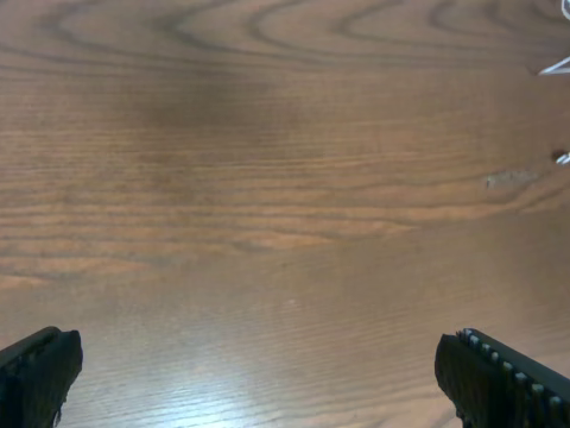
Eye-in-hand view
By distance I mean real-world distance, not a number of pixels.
Euclidean pixel (420, 188)–pixel (42, 80): 40.7 centimetres
distance between pixel (333, 260) and pixel (215, 281): 12.1 centimetres
camera-to-pixel (420, 188) distance: 44.5 centimetres
line length pixel (449, 263) to pixel (39, 207): 41.9 centimetres
viewer distance to pixel (42, 80): 35.1 centimetres
closer to viewer pixel (39, 207) vs pixel (449, 263): pixel (39, 207)
sensor-to-pixel (333, 260) distance: 40.0 centimetres
